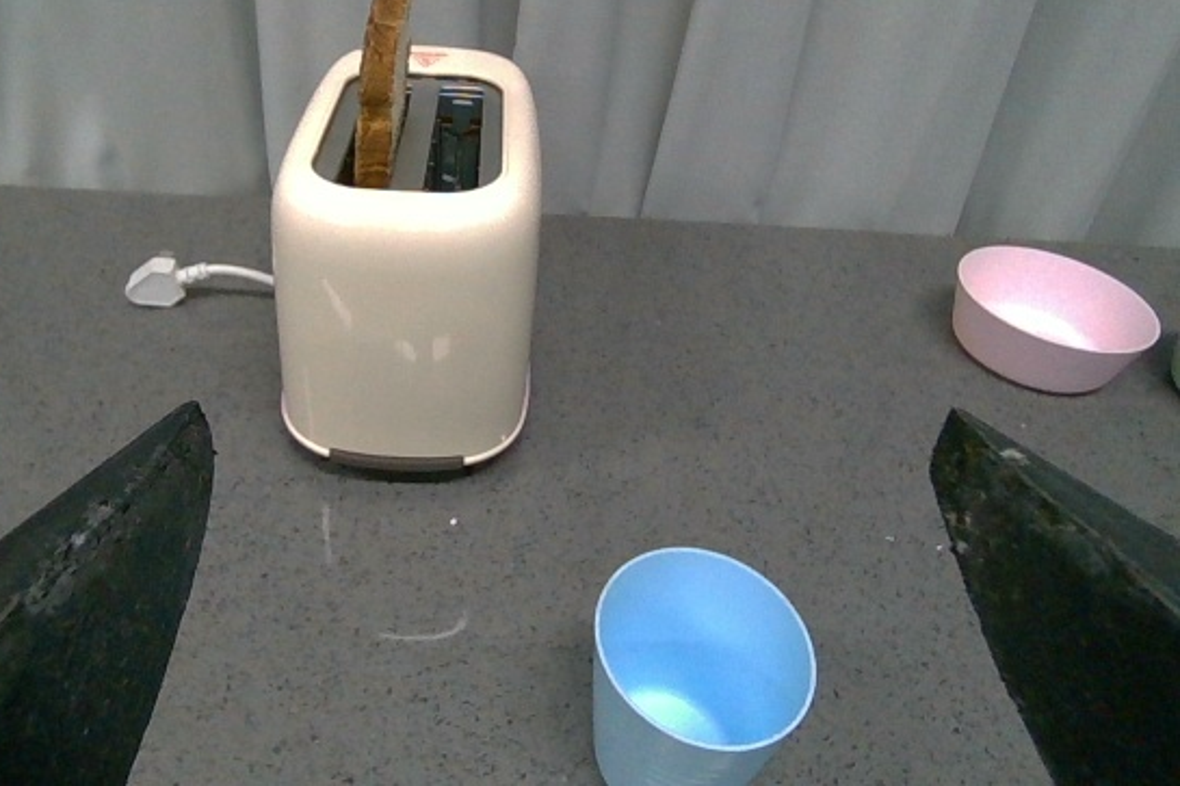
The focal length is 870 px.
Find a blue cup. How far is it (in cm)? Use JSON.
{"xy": [700, 646], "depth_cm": 35.3}
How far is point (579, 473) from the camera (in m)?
0.47
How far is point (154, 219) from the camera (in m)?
0.67
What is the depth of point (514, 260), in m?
0.41
